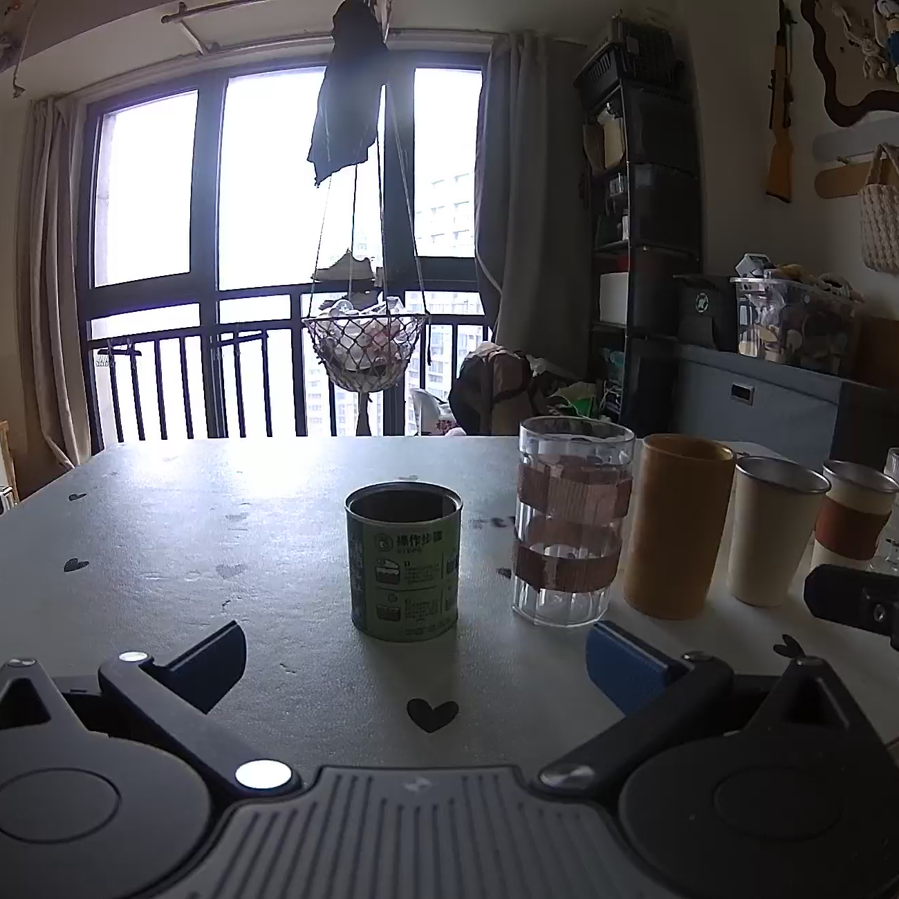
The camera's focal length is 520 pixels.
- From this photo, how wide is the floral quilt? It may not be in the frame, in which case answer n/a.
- n/a
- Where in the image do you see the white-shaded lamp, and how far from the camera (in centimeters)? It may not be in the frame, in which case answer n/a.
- n/a
- How much is the width of the green tin cup? It may not be in the frame, in which case answer n/a.
- 6.8 centimetres
